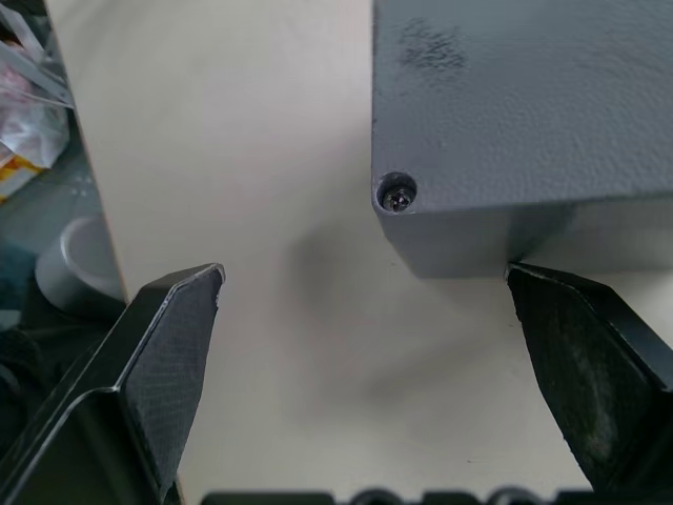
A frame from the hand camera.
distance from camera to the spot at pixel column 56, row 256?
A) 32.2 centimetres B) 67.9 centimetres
A) 32.2 centimetres
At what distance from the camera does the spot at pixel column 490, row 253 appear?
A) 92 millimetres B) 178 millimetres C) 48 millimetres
A) 92 millimetres
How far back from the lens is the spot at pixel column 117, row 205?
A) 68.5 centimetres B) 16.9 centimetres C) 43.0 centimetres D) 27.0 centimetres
B) 16.9 centimetres
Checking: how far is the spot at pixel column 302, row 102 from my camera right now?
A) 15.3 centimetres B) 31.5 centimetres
A) 15.3 centimetres
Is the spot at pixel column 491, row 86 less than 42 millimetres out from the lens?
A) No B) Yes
A) No
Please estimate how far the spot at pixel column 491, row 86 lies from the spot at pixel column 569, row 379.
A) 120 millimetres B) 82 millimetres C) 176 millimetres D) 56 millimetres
D) 56 millimetres
